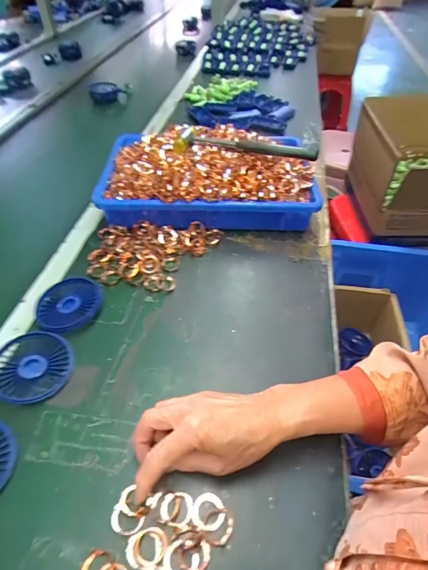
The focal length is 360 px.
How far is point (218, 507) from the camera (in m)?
0.321
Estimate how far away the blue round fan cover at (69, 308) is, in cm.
48.3
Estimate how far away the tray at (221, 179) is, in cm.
63.2
